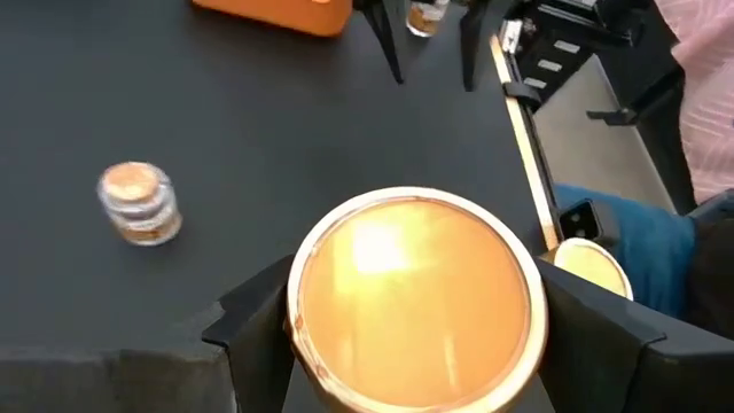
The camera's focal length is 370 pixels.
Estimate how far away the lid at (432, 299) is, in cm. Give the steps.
Physical size ~ 5.9 cm
Edges: (288, 299), (544, 299)
Size in pixels = 544 - 288 = 256 px
Depth = focal length * physical size / size in pixels = 370 * 5.9 / 256 = 8.5 cm
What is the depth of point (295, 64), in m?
0.410
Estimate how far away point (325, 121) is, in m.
0.385
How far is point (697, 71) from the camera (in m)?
1.766
